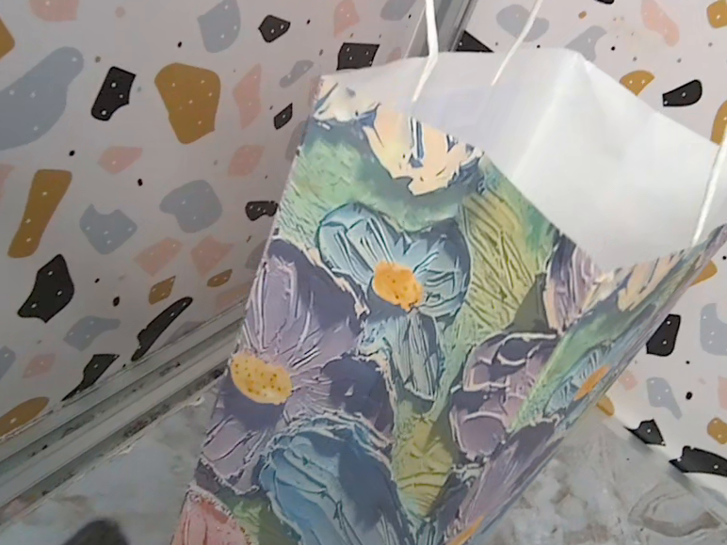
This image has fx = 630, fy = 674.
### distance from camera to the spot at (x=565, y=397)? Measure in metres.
about 0.208 m

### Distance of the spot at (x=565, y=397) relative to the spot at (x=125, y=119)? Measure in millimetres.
about 272 mm

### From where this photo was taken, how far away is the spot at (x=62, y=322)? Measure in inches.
about 16.3 in

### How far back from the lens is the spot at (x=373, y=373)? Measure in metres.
about 0.245 m

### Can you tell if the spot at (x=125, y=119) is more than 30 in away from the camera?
no

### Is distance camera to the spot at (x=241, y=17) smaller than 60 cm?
yes

